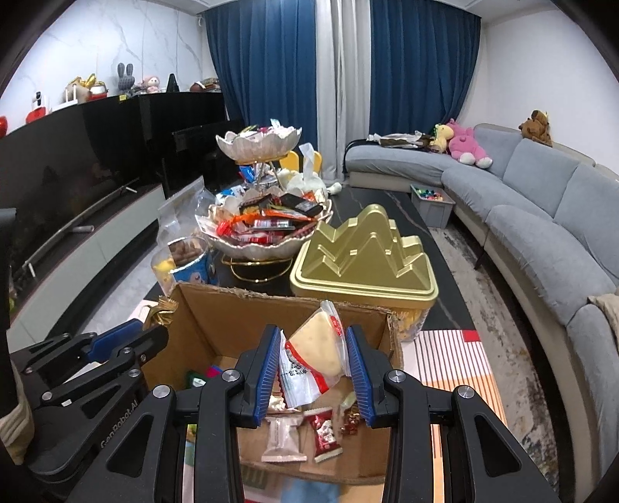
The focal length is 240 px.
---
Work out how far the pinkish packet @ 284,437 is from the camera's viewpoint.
8 in
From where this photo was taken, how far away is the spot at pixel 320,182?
28 in
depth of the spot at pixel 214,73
73 in
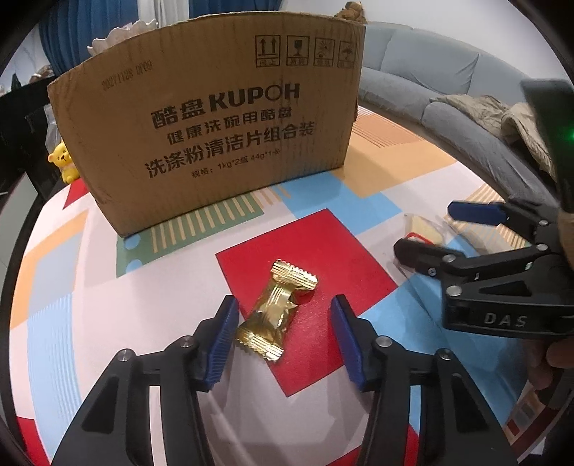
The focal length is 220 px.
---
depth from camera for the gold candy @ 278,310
5 in
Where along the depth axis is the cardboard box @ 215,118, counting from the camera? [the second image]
5 in
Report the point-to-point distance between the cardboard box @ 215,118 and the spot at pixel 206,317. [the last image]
5 in
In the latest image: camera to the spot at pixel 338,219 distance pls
7 in
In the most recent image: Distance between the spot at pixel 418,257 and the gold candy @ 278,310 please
3 in
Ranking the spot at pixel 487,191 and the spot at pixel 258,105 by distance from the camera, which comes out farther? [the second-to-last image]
the spot at pixel 258,105
